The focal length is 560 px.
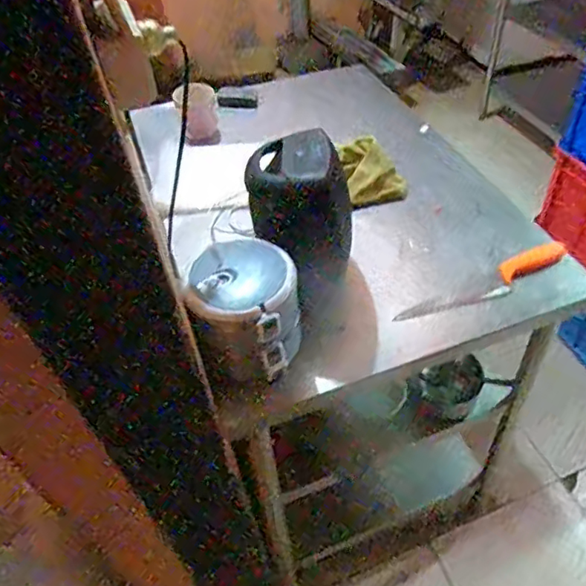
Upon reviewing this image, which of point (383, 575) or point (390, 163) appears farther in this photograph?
point (383, 575)

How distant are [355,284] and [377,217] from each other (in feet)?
0.467

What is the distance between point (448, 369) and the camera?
1.028 m

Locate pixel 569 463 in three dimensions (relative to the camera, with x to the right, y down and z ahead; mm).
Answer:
(766, 472, 1535)

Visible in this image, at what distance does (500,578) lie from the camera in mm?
1325

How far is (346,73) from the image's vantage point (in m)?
1.443

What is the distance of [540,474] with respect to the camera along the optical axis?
1515 millimetres

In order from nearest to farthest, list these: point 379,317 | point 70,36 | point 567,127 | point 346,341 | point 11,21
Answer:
1. point 11,21
2. point 70,36
3. point 379,317
4. point 346,341
5. point 567,127

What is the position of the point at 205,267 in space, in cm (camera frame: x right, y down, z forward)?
(-11.1, -3.3, 71.5)

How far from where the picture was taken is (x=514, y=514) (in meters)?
1.386

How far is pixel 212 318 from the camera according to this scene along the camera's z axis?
64.9 centimetres

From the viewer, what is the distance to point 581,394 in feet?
5.291

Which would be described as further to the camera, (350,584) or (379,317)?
(350,584)

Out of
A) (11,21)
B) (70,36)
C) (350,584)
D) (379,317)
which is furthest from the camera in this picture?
(350,584)

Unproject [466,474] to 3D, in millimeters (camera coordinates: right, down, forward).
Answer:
(419, 437, 1348)

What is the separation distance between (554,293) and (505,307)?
3.36 inches

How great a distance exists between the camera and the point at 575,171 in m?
1.505

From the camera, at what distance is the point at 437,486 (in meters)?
1.344

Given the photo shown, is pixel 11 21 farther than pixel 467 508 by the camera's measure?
No

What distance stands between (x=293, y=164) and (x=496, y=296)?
0.364 meters

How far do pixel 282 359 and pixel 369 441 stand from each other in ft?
1.387

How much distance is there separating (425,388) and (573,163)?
89.2 centimetres

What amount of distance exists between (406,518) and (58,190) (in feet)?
4.001
